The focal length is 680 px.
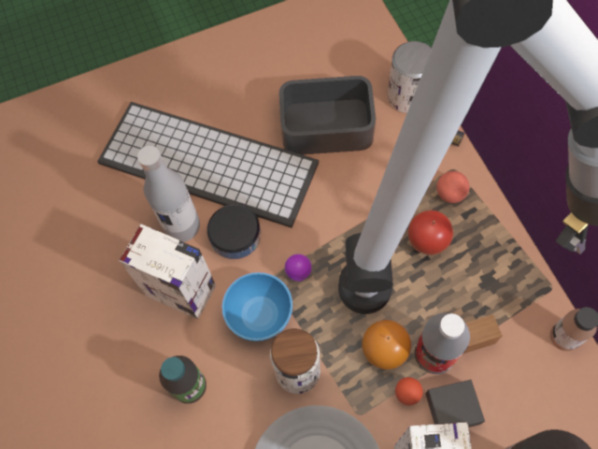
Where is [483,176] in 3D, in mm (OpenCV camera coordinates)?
(309, -81, 1140)

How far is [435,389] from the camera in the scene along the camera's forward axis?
966 mm

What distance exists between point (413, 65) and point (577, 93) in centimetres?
56.5

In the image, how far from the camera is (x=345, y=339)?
1.035m

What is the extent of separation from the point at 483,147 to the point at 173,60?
2.839ft

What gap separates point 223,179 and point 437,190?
353 mm

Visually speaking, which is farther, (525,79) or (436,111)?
(525,79)

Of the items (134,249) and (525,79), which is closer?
(134,249)

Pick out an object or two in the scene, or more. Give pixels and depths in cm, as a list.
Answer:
- ball (452, 186): 107.8 cm
- box (169, 270): 92.4 cm
- bottle (441, 342): 89.7 cm
- block (482, 333): 98.4 cm

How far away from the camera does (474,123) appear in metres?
1.746

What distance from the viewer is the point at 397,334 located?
0.970 meters

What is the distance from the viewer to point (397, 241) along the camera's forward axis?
0.841m

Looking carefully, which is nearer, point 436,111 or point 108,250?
point 436,111

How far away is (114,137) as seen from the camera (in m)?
1.183

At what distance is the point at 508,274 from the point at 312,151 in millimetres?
379

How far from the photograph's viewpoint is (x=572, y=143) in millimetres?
681

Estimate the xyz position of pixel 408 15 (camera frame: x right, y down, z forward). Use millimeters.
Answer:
(375, -713, 2320)

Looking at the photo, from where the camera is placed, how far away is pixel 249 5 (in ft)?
7.761
